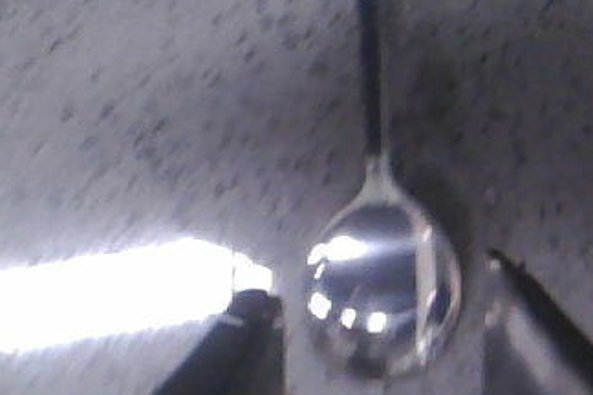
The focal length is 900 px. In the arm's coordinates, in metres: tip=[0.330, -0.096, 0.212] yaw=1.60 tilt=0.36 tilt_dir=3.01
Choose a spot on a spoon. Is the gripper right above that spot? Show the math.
Spoon: at (383, 262)
Where the gripper would land: (366, 236)
Error right in the image ≈ 0.004 m
Error up in the image ≈ -0.006 m
Image right, in the arm's axes = (cos(yaw), sin(yaw)) = (cos(1.60), sin(1.60)) = (-0.029, 1.000)
Image up, in the arm's axes = (-sin(yaw), cos(yaw)) = (-1.000, -0.029)
Move = error right × image right + error up × image up = 0.004 × (-0.029, 1.000) + (-0.006) × (-1.000, -0.029) = (0.006, 0.004) m
Target = tip + move = (0.330, -0.096) + (0.006, 0.004) = (0.336, -0.092) m
Distance to move = √(0.006² + 0.004²) = 0.007 m
Lined up (within 0.02 m)? 0.007 < 0.02, so yes
